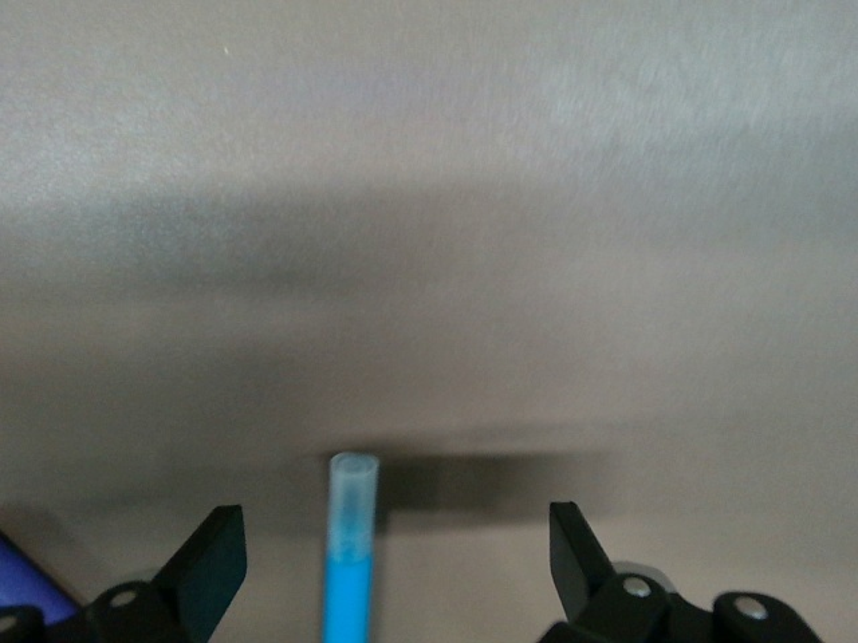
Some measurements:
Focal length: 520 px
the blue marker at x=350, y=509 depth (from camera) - 17.5 cm
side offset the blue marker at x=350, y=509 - Left by 1.7 cm
